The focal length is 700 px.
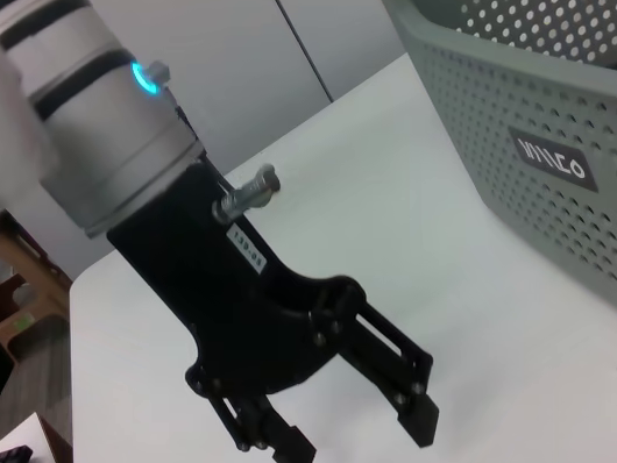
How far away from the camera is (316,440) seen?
0.40 m

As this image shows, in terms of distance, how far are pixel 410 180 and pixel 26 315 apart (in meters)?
2.13

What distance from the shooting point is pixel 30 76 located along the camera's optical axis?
0.791 feet

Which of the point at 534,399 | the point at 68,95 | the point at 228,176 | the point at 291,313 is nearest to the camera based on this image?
the point at 68,95

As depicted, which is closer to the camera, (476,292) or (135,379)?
(476,292)

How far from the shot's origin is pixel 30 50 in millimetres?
241

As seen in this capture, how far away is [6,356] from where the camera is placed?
3.053 feet

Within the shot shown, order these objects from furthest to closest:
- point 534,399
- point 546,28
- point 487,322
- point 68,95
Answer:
point 546,28
point 487,322
point 534,399
point 68,95

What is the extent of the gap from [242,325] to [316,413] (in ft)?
0.49

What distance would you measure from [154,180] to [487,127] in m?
0.18

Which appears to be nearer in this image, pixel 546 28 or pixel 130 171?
pixel 130 171

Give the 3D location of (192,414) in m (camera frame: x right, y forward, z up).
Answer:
(-0.078, 0.474, -0.123)

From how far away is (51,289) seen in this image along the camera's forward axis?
7.475 ft

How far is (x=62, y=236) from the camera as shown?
2.763 feet

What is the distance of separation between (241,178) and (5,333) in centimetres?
198.8

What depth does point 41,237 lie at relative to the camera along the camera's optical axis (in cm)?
84.0

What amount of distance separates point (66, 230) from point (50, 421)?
1.38 meters

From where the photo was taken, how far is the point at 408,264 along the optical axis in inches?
18.93

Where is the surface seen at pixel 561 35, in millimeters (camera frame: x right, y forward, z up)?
(174, 491, 135)

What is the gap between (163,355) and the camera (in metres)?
0.55

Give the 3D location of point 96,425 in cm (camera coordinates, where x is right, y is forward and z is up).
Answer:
(-15.7, 52.4, -14.3)

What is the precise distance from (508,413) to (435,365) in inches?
2.22
